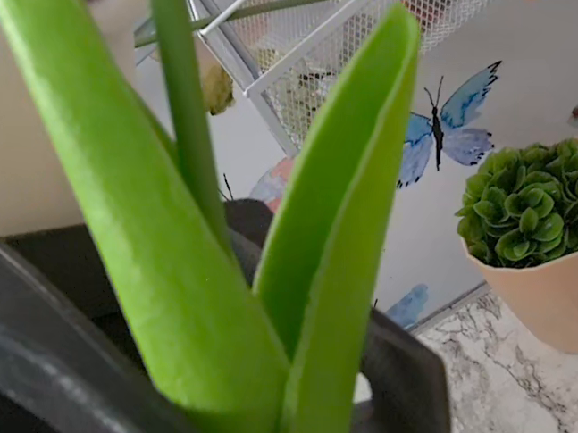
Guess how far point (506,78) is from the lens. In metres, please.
0.613 metres
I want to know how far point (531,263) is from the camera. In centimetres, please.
46.9 centimetres
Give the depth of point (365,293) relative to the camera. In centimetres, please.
7.7 centimetres
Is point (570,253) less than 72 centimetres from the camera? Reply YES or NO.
YES
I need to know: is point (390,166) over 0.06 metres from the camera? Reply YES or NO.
YES
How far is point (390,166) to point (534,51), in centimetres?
58.1 centimetres
